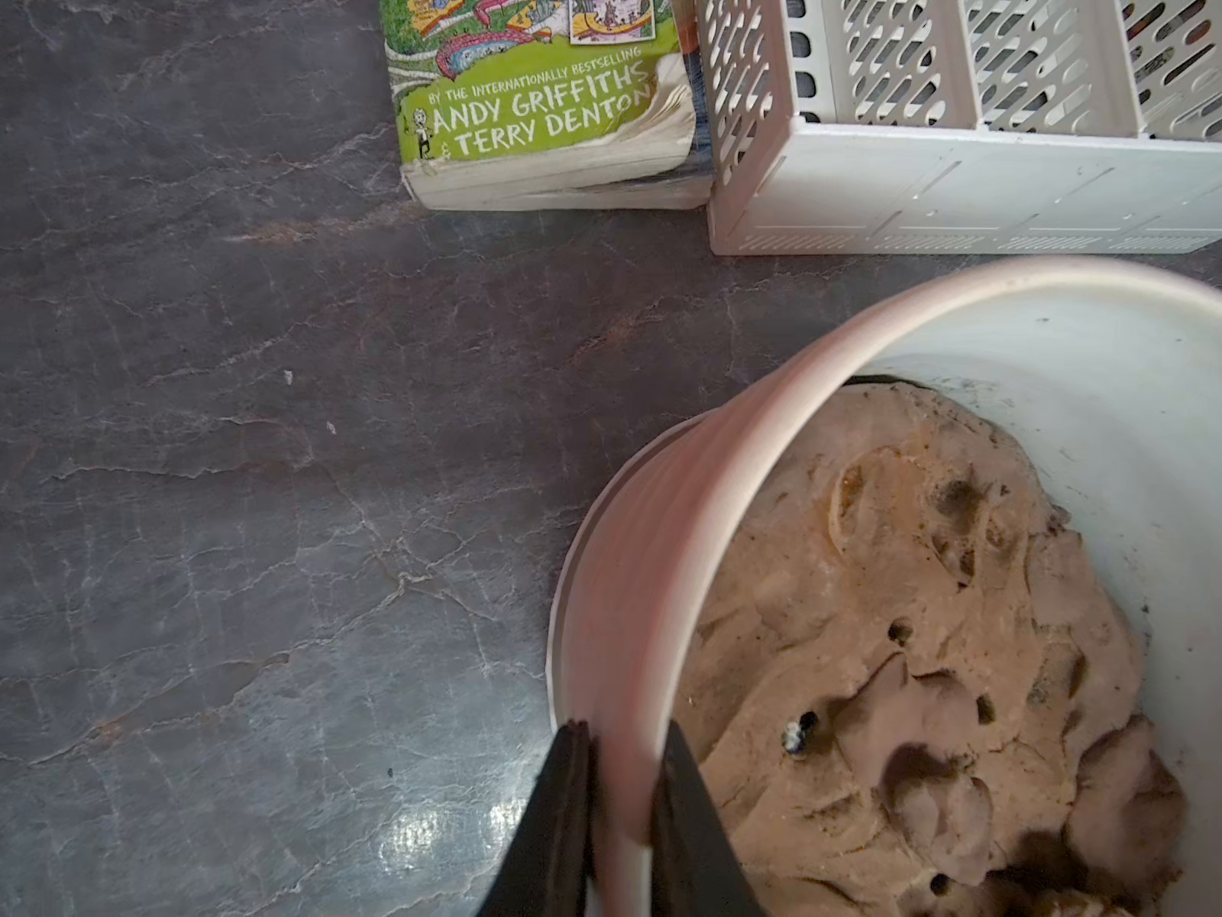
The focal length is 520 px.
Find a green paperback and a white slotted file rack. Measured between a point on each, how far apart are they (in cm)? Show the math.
Green paperback: at (543, 118), depth ~ 22.6 cm
White slotted file rack: at (1001, 189), depth ~ 24.3 cm
Gap across the image ~ 21.5 cm
Depth gap = 24.3 - 22.6 = 1.7 cm
Distance = sqrt(gap across the image**2 + depth gap**2) = sqrt(21.5**2 + 1.7**2) = 21.6 cm
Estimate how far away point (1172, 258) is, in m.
0.33
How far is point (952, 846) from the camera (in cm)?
12.7
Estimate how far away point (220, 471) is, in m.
0.23
